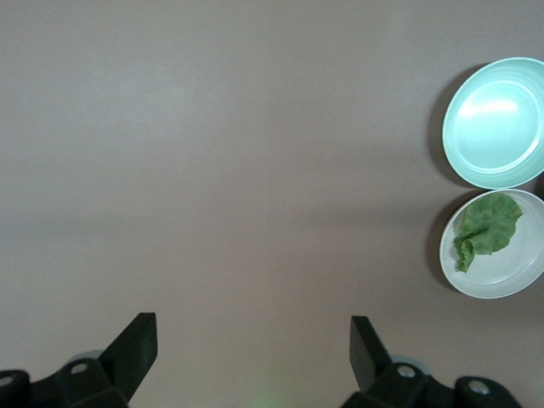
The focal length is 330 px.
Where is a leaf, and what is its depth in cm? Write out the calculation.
Position in the image: (486, 229)
Endpoints: (455, 245), (518, 206)
Apparent size = √((518 − 455)² + (245 − 206)²) = 74 px
Physical size ≈ 12.1 cm
Depth = focal length × physical size / apparent size = 330 × 12.1 / 74 = 54.0 cm
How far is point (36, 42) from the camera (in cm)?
49.4
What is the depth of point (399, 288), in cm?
60.3
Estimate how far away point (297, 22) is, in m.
0.492
